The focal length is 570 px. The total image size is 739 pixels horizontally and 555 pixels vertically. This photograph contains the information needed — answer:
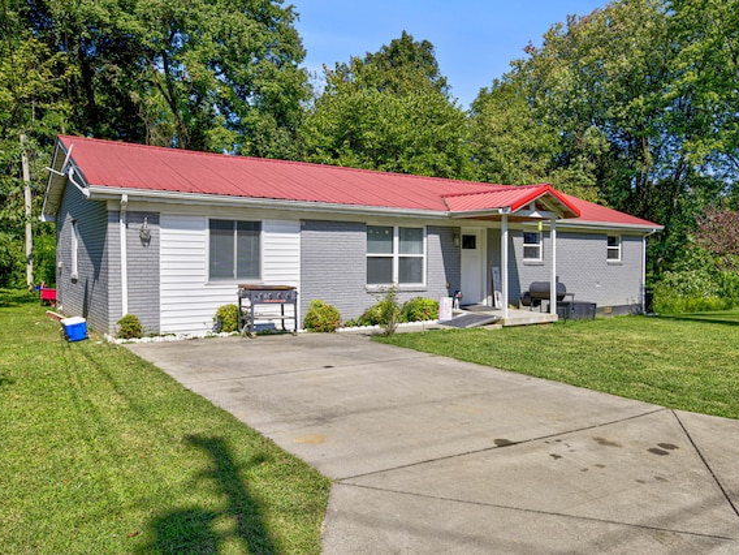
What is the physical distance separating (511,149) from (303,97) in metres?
11.4

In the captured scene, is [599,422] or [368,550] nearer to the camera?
[368,550]

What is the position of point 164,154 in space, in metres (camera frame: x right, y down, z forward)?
(-4.91, -2.95, 13.72)

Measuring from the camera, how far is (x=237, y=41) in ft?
90.0

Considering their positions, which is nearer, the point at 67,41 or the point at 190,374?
the point at 190,374

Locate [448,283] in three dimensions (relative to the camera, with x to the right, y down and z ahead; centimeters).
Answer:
(203, 15, 1466)

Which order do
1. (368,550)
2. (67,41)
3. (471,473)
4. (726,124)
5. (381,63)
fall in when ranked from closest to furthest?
(368,550) → (471,473) → (726,124) → (67,41) → (381,63)

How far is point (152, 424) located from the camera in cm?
531

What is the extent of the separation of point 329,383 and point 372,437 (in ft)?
7.18

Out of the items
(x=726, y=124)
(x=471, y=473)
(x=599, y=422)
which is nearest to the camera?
(x=471, y=473)

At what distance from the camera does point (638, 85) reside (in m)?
24.8

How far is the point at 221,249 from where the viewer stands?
11.5 m

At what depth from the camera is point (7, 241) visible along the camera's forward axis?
14975mm

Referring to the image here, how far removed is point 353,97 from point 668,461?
82.8 ft

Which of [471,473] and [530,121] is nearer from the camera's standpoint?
[471,473]

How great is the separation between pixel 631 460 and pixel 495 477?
1.24 m

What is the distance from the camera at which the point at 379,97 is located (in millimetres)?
27574

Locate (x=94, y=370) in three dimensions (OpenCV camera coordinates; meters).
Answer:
(-3.66, 1.24, 7.63)

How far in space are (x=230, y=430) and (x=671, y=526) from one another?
11.5 feet

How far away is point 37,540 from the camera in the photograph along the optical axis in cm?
316

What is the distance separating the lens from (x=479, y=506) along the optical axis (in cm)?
367

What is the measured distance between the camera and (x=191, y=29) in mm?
26496

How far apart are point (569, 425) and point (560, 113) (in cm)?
2599
